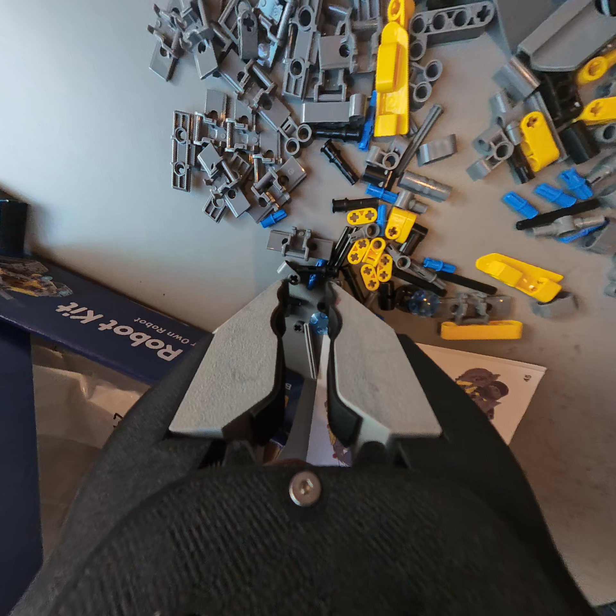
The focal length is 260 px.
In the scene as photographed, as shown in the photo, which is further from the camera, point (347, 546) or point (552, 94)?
point (552, 94)

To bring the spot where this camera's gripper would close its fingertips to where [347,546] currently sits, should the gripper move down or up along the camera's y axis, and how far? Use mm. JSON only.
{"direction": "down", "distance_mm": 54}

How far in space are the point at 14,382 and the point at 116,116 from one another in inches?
5.79

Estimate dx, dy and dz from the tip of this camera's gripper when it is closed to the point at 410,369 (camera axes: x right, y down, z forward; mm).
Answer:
(32, 34, -72)

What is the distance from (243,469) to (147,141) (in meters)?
0.179

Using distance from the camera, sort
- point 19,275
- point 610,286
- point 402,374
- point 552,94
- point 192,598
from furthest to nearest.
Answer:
point 19,275 > point 610,286 > point 552,94 > point 402,374 > point 192,598

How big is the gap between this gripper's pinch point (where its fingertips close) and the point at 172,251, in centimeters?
9.2

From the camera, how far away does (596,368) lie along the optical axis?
0.142m

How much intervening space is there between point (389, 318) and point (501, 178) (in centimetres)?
8.7

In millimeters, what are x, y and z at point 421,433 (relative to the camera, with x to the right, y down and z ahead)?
(28, 31, 63)

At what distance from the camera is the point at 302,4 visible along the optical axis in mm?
108

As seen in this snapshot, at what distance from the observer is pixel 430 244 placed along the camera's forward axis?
0.456ft

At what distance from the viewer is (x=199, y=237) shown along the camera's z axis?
0.530ft

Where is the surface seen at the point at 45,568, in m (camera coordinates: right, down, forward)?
(-0.044, 0.044, 0.043)

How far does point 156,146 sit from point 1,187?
124 mm

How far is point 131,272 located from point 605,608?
0.449 m

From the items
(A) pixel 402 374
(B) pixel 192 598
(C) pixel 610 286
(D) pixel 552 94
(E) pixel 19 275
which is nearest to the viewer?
(B) pixel 192 598

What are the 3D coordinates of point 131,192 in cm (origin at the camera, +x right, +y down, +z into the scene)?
(-11.0, -7.2, 16.0)

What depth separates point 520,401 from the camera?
0.508 ft

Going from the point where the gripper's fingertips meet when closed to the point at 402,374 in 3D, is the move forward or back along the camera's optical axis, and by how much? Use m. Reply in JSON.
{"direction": "back", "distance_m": 0.074}

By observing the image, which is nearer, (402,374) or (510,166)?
(402,374)

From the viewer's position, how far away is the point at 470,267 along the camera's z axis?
0.455 feet

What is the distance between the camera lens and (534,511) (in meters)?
0.050

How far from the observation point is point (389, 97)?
117 millimetres

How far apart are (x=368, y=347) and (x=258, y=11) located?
15.0 cm

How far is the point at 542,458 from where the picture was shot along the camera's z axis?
165 mm

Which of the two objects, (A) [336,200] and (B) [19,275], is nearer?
(A) [336,200]
